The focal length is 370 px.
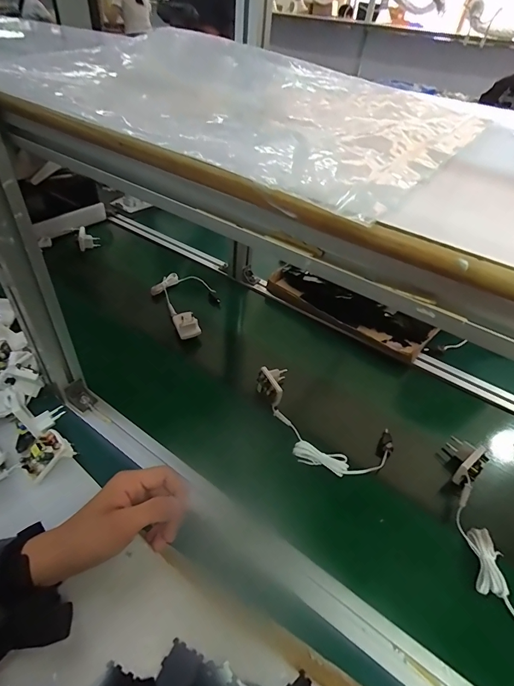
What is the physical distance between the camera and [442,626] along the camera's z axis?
604 millimetres

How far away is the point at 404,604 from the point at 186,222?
1.075 meters

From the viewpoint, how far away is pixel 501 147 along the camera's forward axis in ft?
1.050

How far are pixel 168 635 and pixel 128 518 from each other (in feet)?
0.430

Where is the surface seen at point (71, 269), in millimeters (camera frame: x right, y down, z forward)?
(-483, -192, 963)

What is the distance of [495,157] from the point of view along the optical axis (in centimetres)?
30.5

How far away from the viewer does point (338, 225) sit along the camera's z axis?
0.634ft

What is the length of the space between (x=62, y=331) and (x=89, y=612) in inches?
14.28

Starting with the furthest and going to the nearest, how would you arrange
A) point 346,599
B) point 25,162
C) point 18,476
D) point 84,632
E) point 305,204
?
point 25,162 > point 18,476 > point 346,599 > point 84,632 > point 305,204

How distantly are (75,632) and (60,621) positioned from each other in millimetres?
28

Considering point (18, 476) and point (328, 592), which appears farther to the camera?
point (18, 476)

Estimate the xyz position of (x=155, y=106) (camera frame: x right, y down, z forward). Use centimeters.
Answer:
(-13.9, -32.2, 50.4)

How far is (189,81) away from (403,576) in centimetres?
87.0

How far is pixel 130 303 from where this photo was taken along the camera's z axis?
1066 millimetres

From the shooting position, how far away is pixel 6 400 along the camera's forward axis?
1.662 ft

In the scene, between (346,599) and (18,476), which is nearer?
(346,599)

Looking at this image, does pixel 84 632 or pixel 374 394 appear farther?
pixel 374 394

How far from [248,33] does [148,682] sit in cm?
83.6

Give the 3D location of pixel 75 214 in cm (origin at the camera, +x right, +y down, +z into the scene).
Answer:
(-46.7, -33.1, 94.8)

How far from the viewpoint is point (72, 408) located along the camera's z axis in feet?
1.819

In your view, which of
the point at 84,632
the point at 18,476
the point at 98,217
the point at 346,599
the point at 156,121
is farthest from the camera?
the point at 98,217

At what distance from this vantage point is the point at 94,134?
26.8cm

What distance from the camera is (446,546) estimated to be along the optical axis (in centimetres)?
65.2
